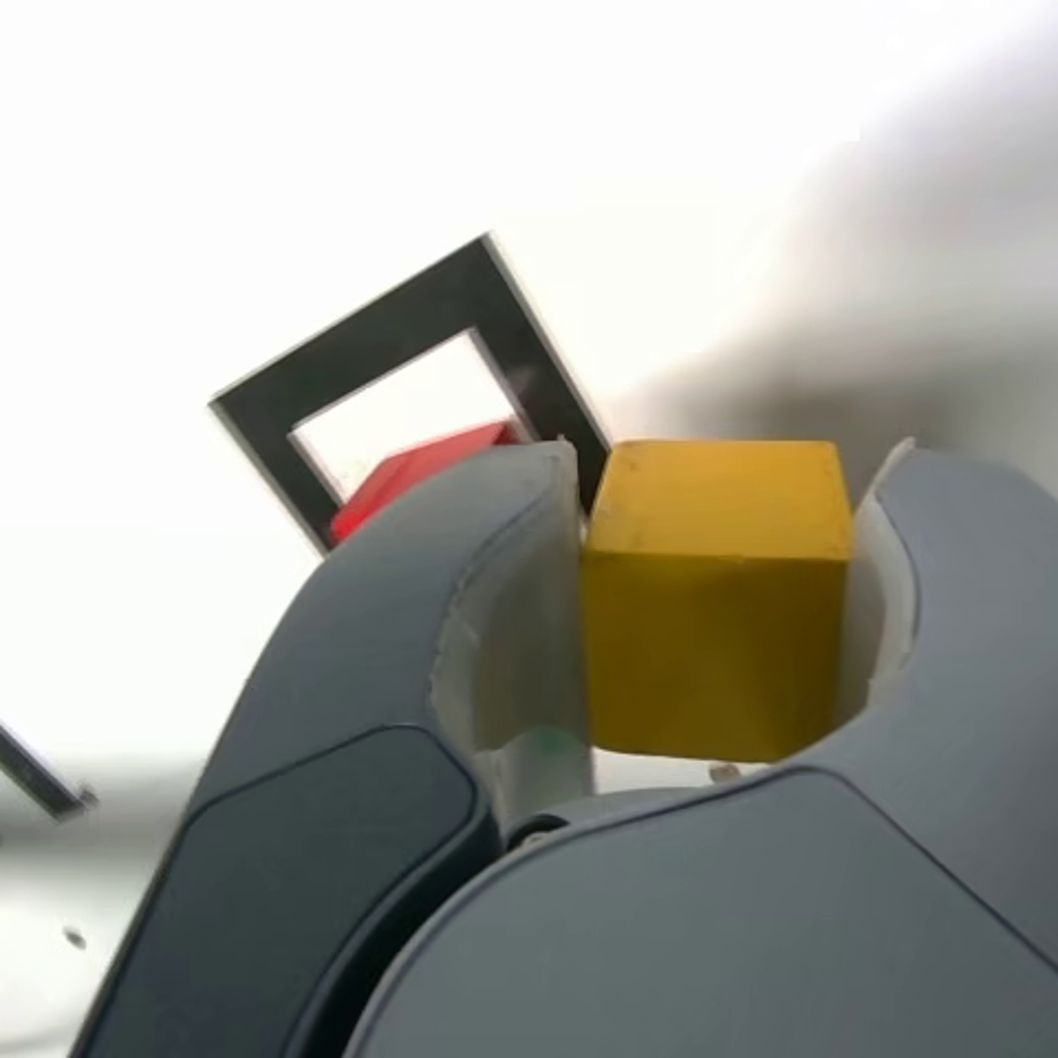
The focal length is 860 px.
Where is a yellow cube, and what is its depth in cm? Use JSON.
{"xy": [717, 556], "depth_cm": 12.1}
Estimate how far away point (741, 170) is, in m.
0.194
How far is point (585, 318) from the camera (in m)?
0.216
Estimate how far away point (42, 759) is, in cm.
33.3
